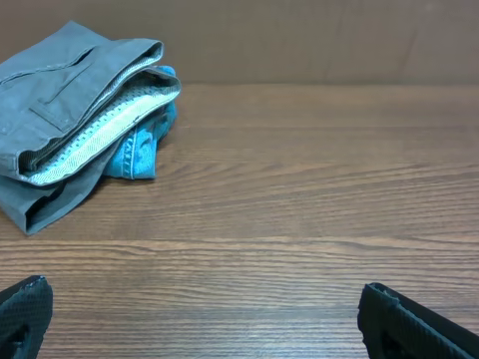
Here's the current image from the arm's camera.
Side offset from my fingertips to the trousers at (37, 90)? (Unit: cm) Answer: 18.4 cm to the left
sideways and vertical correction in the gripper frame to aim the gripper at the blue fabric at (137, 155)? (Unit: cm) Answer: 8.0 cm to the left, 6.3 cm down
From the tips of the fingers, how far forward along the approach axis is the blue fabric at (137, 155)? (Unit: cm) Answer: 27.0 cm
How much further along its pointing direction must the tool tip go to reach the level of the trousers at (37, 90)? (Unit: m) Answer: 0.283 m
